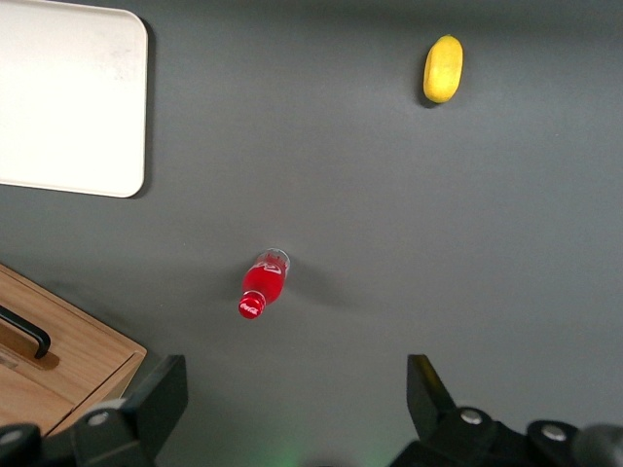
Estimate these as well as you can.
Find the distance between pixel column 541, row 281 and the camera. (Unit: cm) 61.4
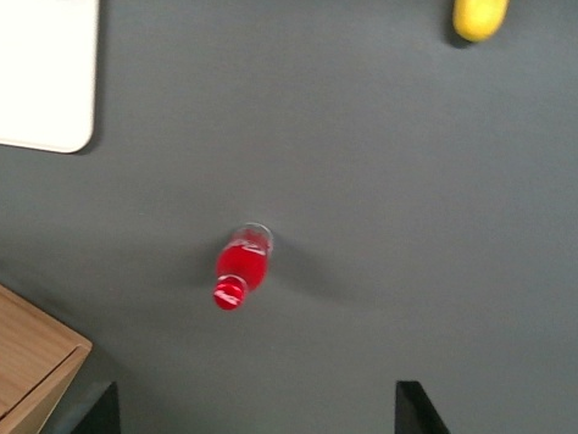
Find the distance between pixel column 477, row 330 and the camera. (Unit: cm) 62.8
